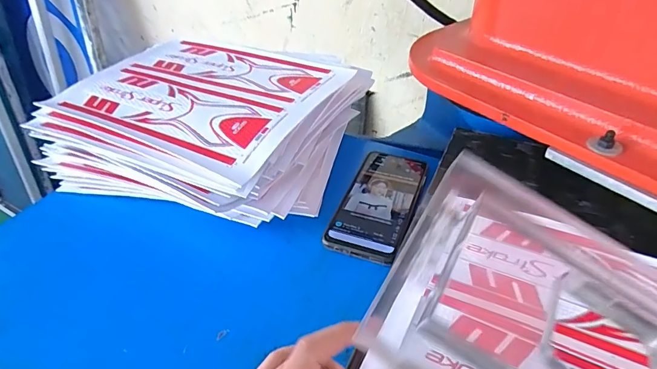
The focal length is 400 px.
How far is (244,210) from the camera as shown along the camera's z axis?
416mm

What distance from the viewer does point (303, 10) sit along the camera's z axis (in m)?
1.104

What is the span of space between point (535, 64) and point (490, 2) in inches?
4.65

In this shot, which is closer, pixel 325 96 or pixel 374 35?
pixel 325 96

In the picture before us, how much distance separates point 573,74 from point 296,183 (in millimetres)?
320

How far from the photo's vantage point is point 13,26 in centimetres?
171.3

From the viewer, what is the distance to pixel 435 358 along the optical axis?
285mm

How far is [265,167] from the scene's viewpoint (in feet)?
1.332

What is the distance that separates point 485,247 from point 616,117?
0.183 metres

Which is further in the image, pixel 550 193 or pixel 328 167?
pixel 328 167

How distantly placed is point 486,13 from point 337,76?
0.214 metres

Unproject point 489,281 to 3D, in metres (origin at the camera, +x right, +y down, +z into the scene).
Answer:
(0.133, 0.080, 0.331)

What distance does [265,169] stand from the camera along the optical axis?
405 mm

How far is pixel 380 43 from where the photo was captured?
3.393 ft

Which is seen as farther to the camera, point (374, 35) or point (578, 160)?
point (374, 35)

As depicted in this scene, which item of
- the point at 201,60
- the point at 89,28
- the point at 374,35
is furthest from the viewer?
the point at 89,28

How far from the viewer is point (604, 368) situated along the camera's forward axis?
0.767 feet

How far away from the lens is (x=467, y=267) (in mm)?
343

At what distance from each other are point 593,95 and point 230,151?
37.2cm

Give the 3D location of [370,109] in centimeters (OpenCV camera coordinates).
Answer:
(12.1, -21.7, 115.8)

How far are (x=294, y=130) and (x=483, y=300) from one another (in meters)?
0.250

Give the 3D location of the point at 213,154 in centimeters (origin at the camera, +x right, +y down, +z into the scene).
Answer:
(-11.7, -3.1, 41.1)

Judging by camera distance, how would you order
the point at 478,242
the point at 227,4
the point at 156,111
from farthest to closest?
the point at 227,4 → the point at 156,111 → the point at 478,242
